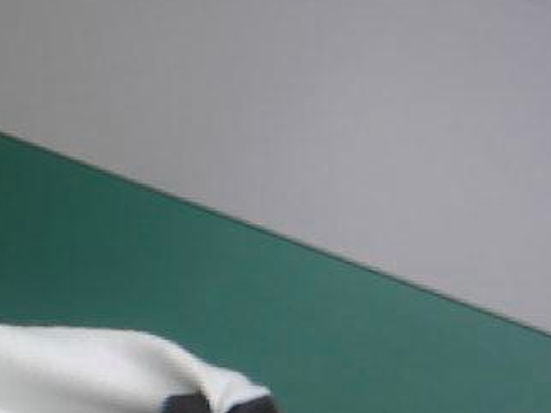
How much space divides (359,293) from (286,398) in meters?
0.098

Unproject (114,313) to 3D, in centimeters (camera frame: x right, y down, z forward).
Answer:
(-10.2, 6.8, 52.4)

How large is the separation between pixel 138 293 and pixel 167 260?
0.033 meters

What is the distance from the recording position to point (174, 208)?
23.23 inches

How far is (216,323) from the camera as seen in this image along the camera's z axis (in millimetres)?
531

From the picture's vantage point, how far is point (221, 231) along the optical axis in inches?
22.90

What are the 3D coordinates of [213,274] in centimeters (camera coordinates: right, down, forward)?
(-4.1, 4.5, 55.6)

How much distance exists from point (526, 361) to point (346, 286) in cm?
12.2

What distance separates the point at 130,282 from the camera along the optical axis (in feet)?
1.776

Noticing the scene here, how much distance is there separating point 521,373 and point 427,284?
8.4cm

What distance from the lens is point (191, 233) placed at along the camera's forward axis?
0.577 meters

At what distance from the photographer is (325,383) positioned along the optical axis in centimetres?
51.6

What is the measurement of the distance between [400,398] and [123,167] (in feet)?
0.851

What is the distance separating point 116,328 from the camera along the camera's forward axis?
1.695 ft

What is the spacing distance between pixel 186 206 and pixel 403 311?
0.545 ft

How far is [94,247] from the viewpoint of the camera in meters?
0.556

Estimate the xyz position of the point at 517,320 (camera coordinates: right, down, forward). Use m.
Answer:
(0.161, 0.077, 0.579)

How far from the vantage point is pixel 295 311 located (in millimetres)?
547
